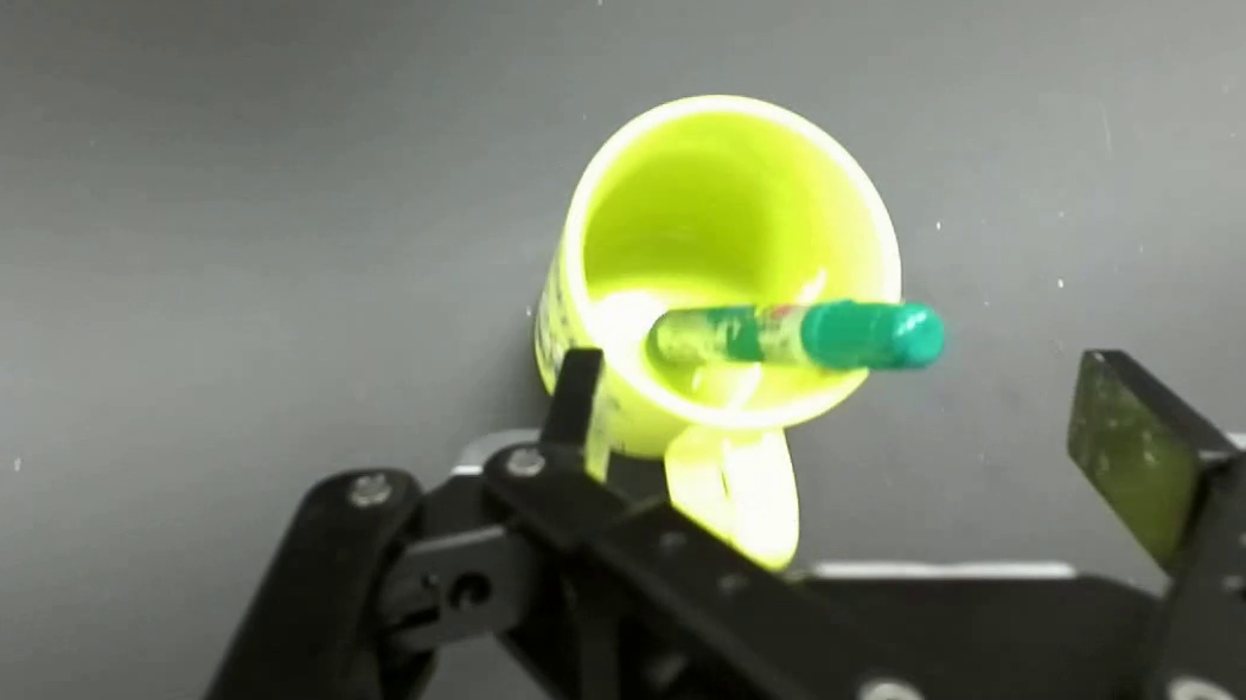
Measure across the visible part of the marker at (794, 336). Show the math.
Real size ≈ 1.4 cm
Edges: (794, 304), (794, 366)
Size in pixels = 366 - 304 = 62 px
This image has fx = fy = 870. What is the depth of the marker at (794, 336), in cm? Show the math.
Distance = focal length × real size / size in pixels = 870 × 1.4 / 62 = 19.6 cm
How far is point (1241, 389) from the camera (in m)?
0.35
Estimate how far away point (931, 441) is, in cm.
31.2
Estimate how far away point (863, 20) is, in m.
0.36
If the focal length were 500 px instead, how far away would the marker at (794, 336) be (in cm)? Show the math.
Distance = focal length × real size / size in pixels = 500 × 1.4 / 62 = 11.3 cm
